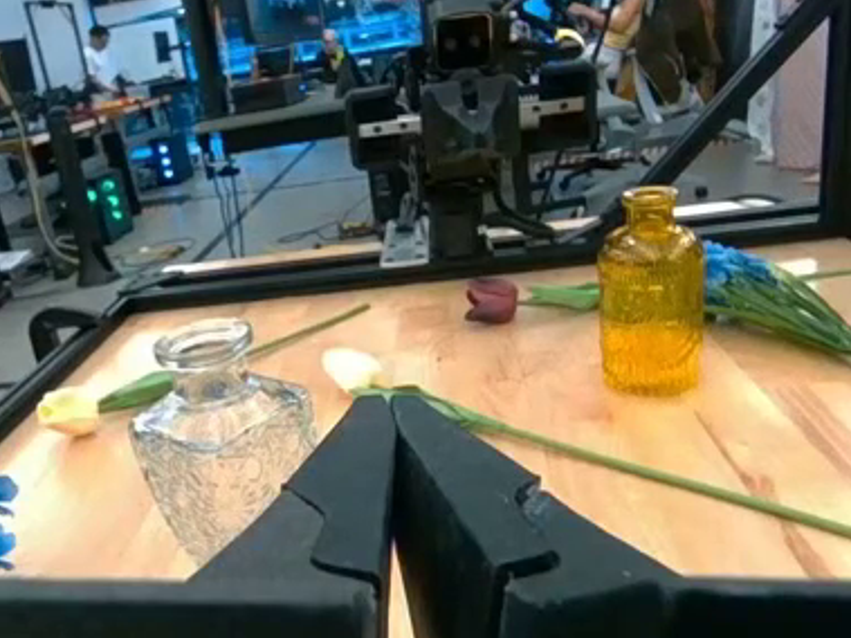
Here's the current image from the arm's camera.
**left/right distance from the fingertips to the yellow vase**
19 cm to the right

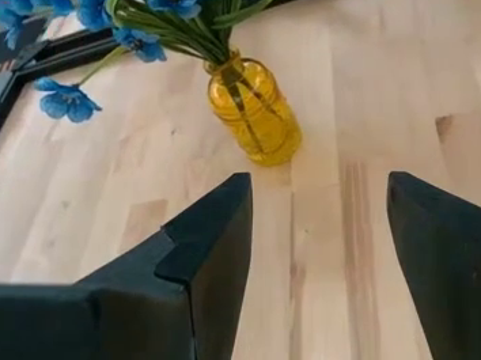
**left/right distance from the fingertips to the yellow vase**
4 cm to the left

